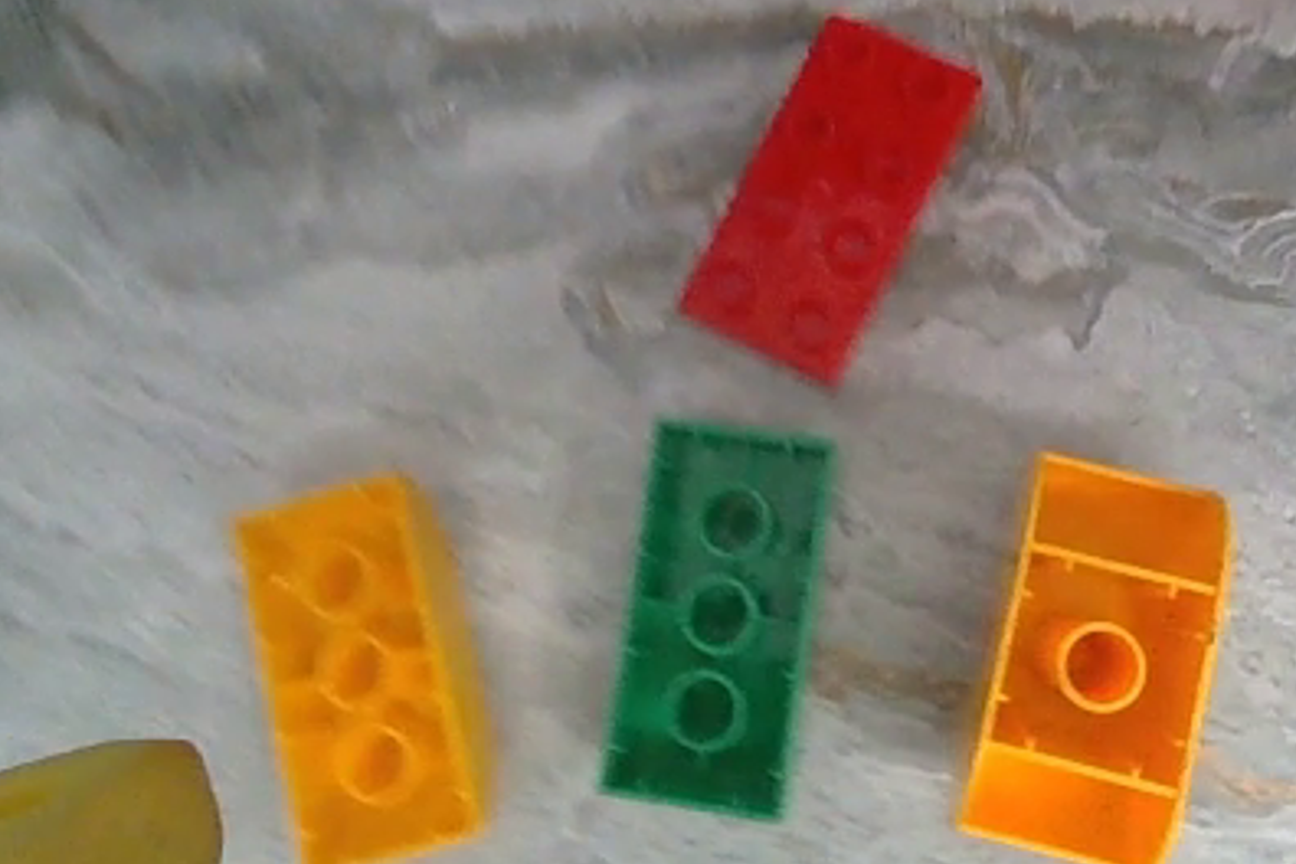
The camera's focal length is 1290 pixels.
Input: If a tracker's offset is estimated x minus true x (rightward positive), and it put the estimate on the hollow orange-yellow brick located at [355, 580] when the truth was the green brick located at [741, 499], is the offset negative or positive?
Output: negative
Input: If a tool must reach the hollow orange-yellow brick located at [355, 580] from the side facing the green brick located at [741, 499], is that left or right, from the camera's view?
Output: right
